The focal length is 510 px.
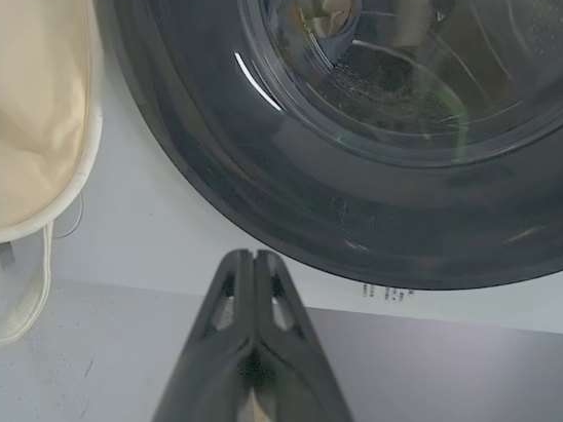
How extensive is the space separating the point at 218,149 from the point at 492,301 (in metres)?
0.236

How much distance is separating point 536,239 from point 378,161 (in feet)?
0.404

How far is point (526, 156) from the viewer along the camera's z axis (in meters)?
0.367

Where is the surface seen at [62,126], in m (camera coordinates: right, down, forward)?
(-0.149, -0.057, 0.335)

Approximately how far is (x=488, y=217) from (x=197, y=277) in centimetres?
24.0

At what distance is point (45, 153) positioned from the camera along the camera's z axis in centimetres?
33.6

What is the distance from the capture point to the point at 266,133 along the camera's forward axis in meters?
0.385

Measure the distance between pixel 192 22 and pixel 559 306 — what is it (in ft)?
1.094

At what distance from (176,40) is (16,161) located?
13.6cm

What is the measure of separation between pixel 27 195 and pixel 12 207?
0.015 metres

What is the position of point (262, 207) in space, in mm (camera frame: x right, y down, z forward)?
(-15, -2, 384)

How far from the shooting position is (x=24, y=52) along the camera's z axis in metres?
0.316

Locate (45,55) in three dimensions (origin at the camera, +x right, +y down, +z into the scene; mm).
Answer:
(-154, -101, 320)

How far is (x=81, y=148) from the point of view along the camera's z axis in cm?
33.7

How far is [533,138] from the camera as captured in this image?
1.195ft

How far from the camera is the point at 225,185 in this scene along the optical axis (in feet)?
1.241

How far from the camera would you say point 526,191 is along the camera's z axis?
357 mm

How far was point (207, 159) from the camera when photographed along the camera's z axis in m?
0.370
